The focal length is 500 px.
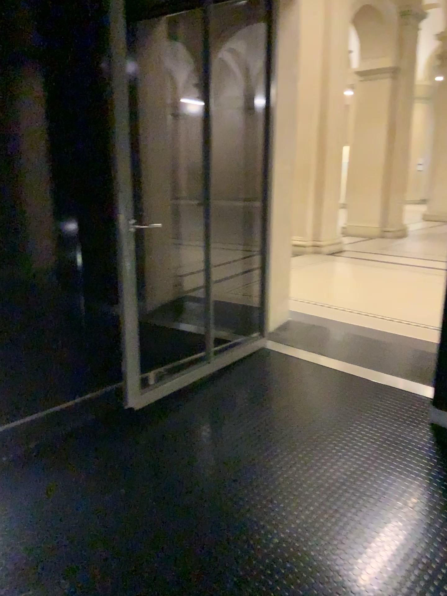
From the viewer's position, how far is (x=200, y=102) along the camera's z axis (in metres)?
2.93

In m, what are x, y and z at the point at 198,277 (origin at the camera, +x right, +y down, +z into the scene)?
(-0.16, -0.09, 3.18)

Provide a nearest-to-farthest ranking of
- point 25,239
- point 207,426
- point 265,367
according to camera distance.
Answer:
point 25,239 < point 207,426 < point 265,367

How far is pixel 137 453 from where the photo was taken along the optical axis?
8.21ft

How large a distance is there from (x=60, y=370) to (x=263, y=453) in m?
1.17

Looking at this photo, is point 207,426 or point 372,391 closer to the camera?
point 207,426

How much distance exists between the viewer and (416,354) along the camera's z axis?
3570 millimetres

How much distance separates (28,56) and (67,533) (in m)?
2.11

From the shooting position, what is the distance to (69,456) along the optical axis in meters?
2.49

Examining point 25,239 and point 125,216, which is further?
point 125,216

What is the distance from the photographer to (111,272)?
9.25 feet

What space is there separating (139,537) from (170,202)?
6.25ft

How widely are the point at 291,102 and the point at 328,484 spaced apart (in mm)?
2915

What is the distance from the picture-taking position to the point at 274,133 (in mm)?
3898

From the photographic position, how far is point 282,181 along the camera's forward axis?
13.3 feet

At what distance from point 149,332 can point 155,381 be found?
31 centimetres

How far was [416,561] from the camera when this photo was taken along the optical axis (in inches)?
71.6

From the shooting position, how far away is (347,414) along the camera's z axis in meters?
2.81

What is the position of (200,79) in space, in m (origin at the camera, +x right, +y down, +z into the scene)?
(-0.13, -1.24, 2.89)

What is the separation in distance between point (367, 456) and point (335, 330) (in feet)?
5.96

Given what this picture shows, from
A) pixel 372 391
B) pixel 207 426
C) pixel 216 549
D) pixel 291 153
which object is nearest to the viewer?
pixel 216 549

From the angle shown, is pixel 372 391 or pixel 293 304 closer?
pixel 372 391

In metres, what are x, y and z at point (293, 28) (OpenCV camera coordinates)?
(0.55, -2.07, 3.88)
